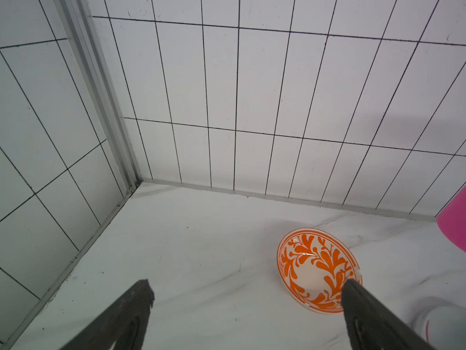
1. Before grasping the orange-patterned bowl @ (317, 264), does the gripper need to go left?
No
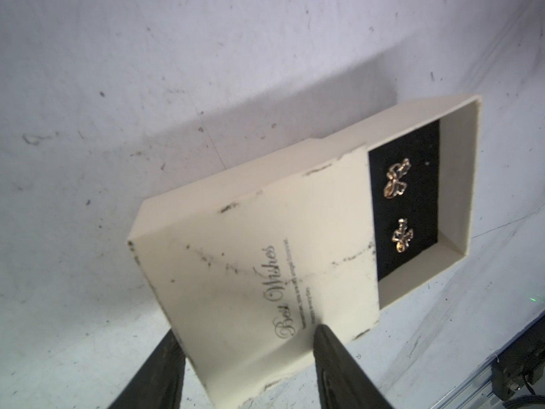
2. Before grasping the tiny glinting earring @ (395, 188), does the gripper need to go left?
No
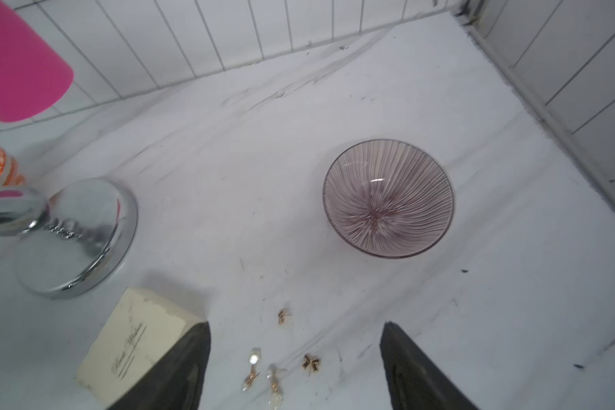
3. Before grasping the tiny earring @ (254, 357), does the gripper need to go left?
Yes
